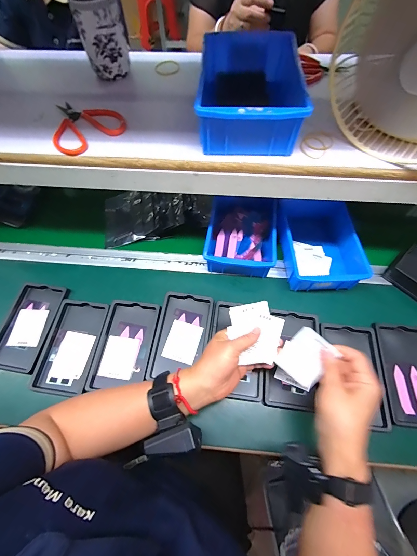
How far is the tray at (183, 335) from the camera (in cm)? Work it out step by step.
Edges: (173, 292), (153, 378)
True size across the view ~ 15.7 cm
Apparent size = sqrt((173 - 153)**2 + (378 - 292)**2) = 88 px
Focal length ~ 250 px
Distance = focal length * true size / apparent size = 250 * 15.7 / 88 = 44.6 cm
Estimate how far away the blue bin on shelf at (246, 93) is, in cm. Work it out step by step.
Edges: (253, 32), (253, 155)
True size across the view ~ 17.3 cm
Apparent size = 155 - 32 = 123 px
Distance = focal length * true size / apparent size = 250 * 17.3 / 123 = 35.2 cm
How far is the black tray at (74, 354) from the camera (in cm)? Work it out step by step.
Edges: (85, 302), (55, 394)
True size across the view ~ 17.3 cm
Apparent size = sqrt((85 - 55)**2 + (394 - 302)**2) = 97 px
Distance = focal length * true size / apparent size = 250 * 17.3 / 97 = 44.6 cm
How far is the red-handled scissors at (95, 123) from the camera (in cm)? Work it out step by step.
Edges: (56, 129), (126, 129)
True size across the view ~ 10.3 cm
Apparent size = 126 - 56 = 70 px
Distance = focal length * true size / apparent size = 250 * 10.3 / 70 = 36.8 cm
